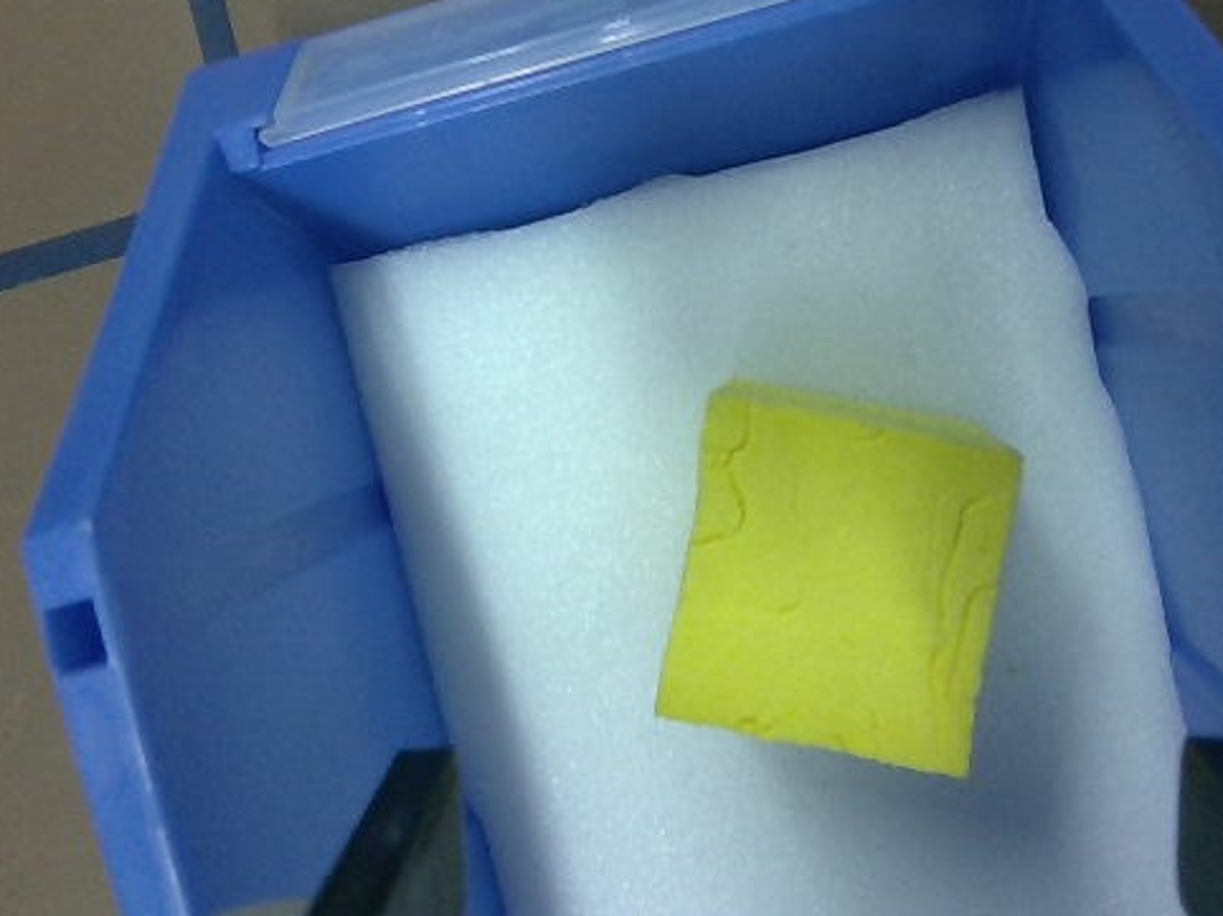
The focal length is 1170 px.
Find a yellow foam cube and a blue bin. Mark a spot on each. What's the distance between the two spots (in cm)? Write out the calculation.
Yellow foam cube: at (833, 615), depth ≈ 21.3 cm
Blue bin: at (219, 589), depth ≈ 20.7 cm
Offset in the image plane ≈ 10.9 cm
Depth offset = 21.3 - 20.7 = 0.6 cm
Distance = sqrt(offset in the image plane^2 + depth offset^2) = sqrt(10.9^2 + 0.6^2) = 10.9 cm
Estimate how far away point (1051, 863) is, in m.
0.271
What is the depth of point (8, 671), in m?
0.323
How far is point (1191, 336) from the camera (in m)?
0.206
